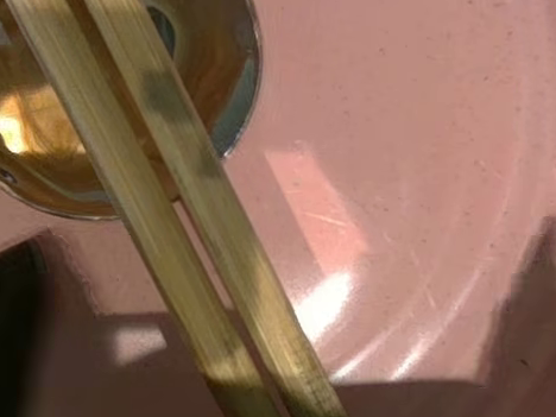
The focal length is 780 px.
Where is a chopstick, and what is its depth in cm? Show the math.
Pixel: (100, 52)
Edges: (163, 295), (259, 245)
Apparent size = √((259 - 163)² + (295 - 245)²) = 108 px
Real size ≈ 1.5 cm
Depth = focal length × real size / apparent size = 780 × 1.5 / 108 = 10.8 cm
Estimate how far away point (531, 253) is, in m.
0.14
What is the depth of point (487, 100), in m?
0.14
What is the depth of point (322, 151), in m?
0.14
